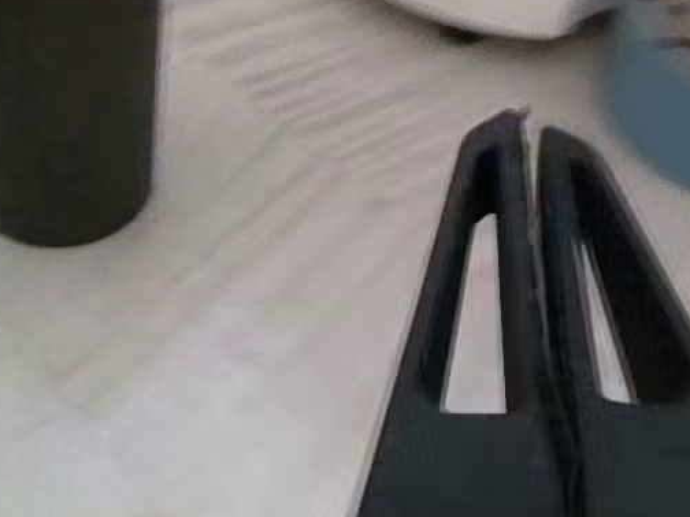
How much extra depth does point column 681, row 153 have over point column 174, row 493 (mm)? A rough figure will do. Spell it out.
Ninety-nine millimetres
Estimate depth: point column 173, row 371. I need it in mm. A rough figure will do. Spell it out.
Two hundred ninety-six millimetres
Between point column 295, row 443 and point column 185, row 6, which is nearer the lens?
Point column 295, row 443
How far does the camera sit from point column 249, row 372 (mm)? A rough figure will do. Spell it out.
Two hundred ninety-eight millimetres
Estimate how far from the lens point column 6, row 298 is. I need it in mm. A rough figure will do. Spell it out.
Three hundred eight millimetres
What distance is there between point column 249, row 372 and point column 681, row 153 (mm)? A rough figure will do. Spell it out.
Two hundred five millimetres
